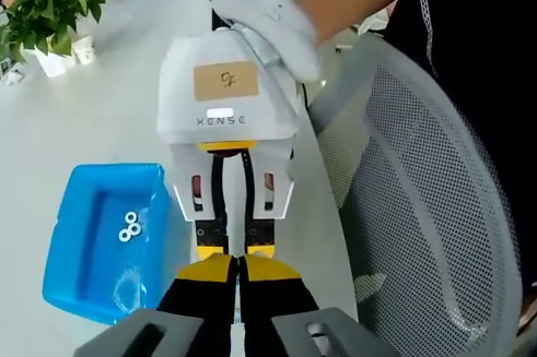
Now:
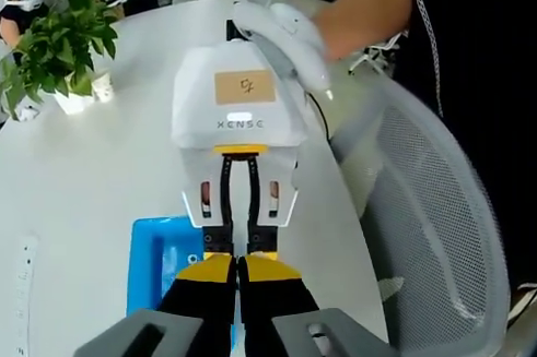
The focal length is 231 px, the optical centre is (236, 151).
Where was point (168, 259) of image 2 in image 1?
[109, 215]
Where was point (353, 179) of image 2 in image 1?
[335, 154]
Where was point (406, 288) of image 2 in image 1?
[392, 289]
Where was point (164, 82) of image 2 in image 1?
[146, 47]
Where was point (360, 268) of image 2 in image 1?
[333, 256]
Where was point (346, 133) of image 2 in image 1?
[326, 99]
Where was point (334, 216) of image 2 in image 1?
[305, 189]
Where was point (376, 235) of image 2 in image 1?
[358, 220]
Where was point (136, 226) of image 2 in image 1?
[75, 173]
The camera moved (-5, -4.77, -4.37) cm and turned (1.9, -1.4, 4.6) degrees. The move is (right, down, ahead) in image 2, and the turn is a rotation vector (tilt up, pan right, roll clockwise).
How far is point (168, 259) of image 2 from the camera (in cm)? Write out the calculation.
Match in image 1: (109, 215)
Lens distortion: too large to triangulate
Estimated depth ~ 28.6 cm
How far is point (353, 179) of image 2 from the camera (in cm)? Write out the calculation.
Match in image 1: (335, 154)
Lens distortion: too large to triangulate
Estimated depth ~ 38.0 cm
